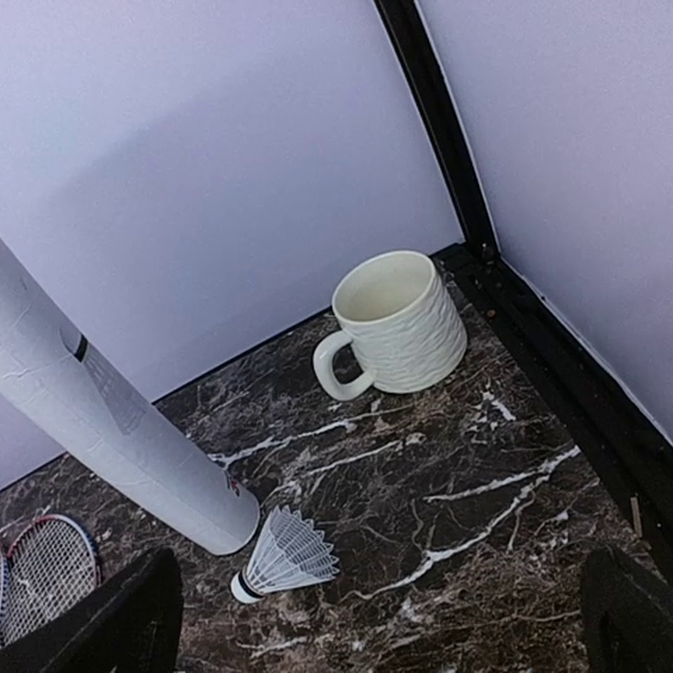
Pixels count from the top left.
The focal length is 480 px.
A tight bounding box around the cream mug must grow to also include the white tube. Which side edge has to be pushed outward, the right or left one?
left

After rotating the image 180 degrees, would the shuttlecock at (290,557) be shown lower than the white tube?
no

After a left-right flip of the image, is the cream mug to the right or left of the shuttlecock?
left

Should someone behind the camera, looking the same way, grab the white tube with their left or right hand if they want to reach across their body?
right

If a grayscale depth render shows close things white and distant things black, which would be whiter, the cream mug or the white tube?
the white tube

